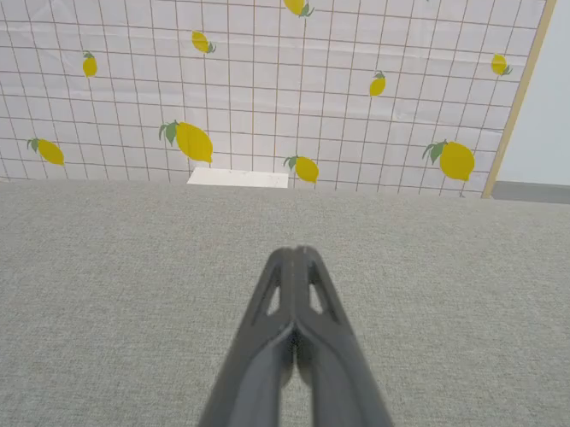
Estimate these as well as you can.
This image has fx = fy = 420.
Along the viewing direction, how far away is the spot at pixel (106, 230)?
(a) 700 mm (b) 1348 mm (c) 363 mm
c
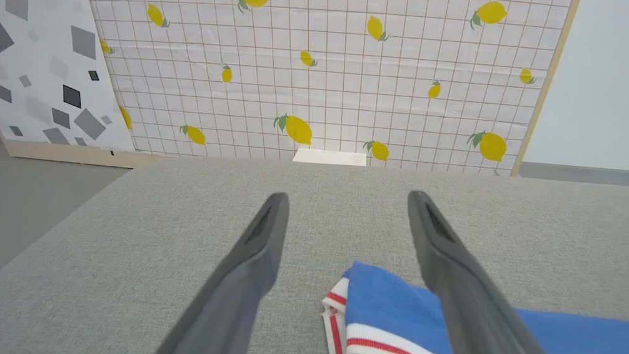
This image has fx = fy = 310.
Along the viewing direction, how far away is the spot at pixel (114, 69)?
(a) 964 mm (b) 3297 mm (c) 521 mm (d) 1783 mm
a
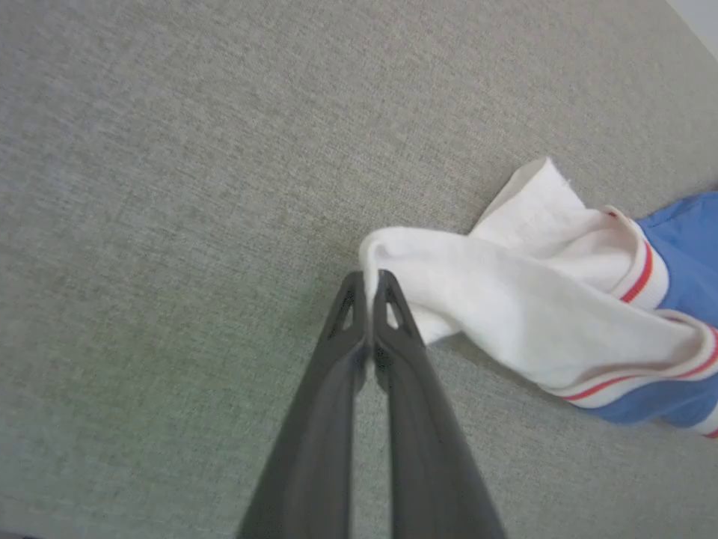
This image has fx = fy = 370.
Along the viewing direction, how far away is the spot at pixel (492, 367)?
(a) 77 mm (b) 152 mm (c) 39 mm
b
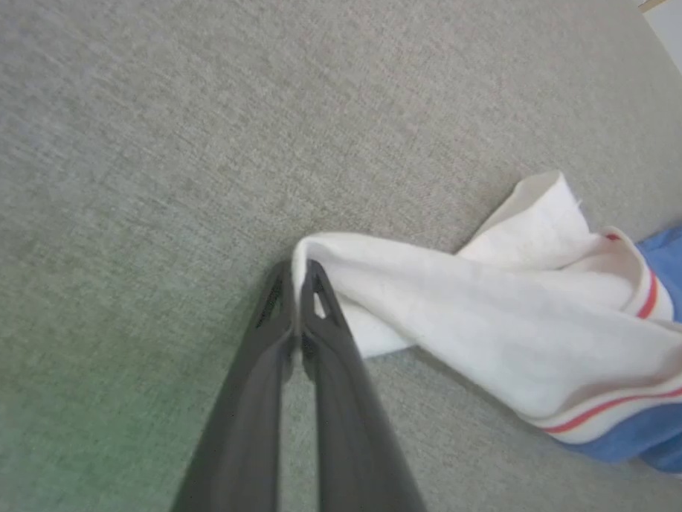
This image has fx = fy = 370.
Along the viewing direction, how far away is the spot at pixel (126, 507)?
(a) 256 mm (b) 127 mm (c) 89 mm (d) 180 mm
c
